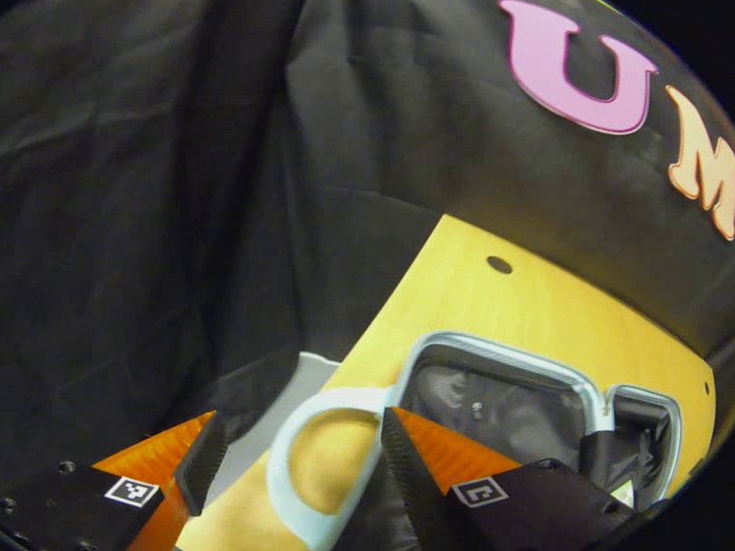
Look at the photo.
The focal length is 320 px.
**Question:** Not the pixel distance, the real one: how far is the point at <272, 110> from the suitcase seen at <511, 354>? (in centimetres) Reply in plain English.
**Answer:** The distance of the point at <272, 110> from the suitcase seen at <511, 354> is about 61.6 centimetres.

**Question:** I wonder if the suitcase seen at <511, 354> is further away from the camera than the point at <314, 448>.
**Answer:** yes

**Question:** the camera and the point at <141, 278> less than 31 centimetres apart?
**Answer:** no

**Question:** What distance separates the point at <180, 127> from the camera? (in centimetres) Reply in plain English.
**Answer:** Seen from the camera, the point at <180, 127> lies at a depth of 34.0 centimetres.

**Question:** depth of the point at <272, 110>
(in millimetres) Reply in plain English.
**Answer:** The point at <272, 110> appears at a camera distance of 524 millimetres.

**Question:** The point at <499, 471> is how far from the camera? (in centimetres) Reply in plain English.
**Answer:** Looking through the camera, the point at <499, 471> is about 7.6 centimetres away.

